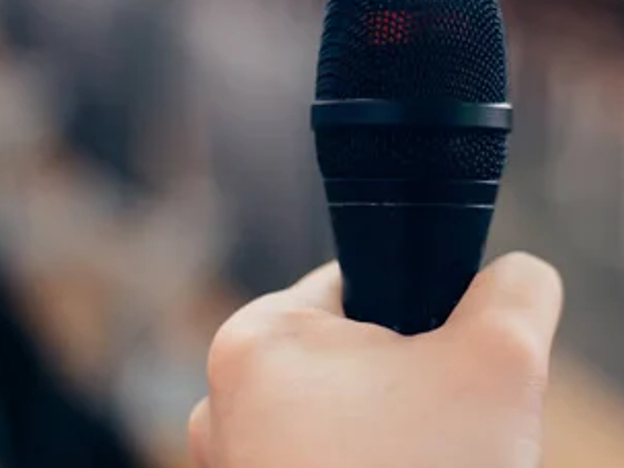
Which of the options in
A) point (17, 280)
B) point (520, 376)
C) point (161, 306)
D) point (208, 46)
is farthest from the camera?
point (208, 46)

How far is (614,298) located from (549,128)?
582mm

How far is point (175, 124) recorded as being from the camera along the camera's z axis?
2418 millimetres

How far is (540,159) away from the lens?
3525 mm

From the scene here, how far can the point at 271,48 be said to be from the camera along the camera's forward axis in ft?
8.69

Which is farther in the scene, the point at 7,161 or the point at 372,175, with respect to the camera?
the point at 7,161

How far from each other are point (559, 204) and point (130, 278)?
6.25 ft

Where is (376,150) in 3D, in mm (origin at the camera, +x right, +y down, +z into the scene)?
(21, -27, 390)

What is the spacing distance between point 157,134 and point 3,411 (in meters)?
1.56

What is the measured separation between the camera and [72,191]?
2.16 m

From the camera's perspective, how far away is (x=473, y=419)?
35 cm

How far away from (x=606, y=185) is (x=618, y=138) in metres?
0.14

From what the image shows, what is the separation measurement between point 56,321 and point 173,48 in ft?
3.75

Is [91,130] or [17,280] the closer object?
[17,280]

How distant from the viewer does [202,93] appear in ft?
8.10

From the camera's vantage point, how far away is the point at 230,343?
0.40 metres

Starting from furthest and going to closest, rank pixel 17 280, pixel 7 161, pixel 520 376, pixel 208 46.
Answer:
pixel 208 46
pixel 7 161
pixel 17 280
pixel 520 376

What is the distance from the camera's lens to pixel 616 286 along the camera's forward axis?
3.17 m

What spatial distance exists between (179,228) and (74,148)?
1.73 feet

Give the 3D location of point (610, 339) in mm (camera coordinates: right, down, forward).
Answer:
(718, 255, 2877)

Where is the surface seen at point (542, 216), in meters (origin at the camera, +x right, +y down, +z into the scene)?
(0.65, -0.05, 3.36)

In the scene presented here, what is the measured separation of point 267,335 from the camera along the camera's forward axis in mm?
390
